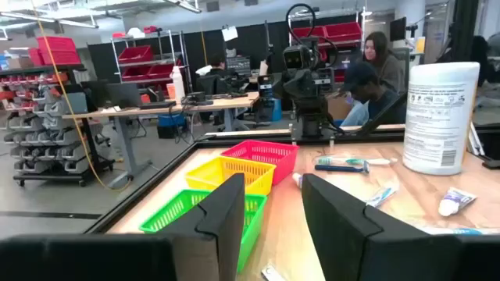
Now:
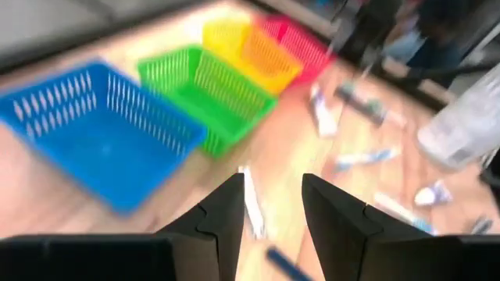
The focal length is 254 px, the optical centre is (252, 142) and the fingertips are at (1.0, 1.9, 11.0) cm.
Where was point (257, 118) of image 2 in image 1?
[256, 217]
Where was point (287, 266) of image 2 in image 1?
out of view
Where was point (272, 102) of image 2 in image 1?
[263, 198]
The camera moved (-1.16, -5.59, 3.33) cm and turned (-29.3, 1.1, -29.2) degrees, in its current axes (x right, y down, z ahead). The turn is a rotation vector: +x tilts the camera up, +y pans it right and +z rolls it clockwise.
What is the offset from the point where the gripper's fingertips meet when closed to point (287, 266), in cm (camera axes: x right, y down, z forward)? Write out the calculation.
In image 1: out of view, so can't triangulate
Estimated depth ≈ 25.9 cm
Right of the camera ≈ 3.6 cm
Down from the camera ≈ 12.8 cm
Offset = (right, down, depth) − fingertips = (3.6, 12.8, 25.9) − (1.0, 1.9, 11.0) = (2.6, 10.9, 14.9) cm
Between the fingers? no
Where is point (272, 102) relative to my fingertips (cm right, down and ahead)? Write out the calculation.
In image 1: (263, 198)
Lens distortion: small
With the camera's turn undone = (263, 198) rotated by (29.3, -1.1, 29.2) degrees = (263, 68)
Shift in y = 68 − 102 = -34 px
Pixels from centre = 68 − 142 = -74 px
Depth = (focal length × move down − pixels from centre × move ahead) / shift = (254 × (-5.59) − (-74) × 3.33) / (-34) = (-1419.86 − (-246.42)) / (-34) = -1173.44 / (-34) = 34.5 cm
Right of the camera = (x − centre x) × depth / focal length = (272 − 252) × 34.5 / 254 = 2.7 cm
Down from the camera = (y − centre y) × depth / focal length = (102 − 142) × 34.5 / 254 = -5.4 cm
Offset = (right, down, depth) − fingertips = (2.7, -5.4, 34.5) − (1.0, 1.9, 11.0) = (1.7, -7.3, 23.5) cm
Between the fingers? no
